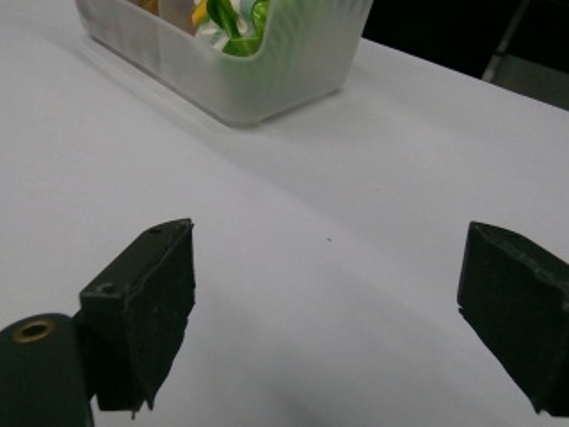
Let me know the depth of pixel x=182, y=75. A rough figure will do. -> 26 cm.
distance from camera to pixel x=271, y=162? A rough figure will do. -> 24 cm.
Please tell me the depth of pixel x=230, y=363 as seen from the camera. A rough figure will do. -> 14 cm.
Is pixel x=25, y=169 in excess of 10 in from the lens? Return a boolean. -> False
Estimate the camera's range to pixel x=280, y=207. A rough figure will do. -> 21 cm.
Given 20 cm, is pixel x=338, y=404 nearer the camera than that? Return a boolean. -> True
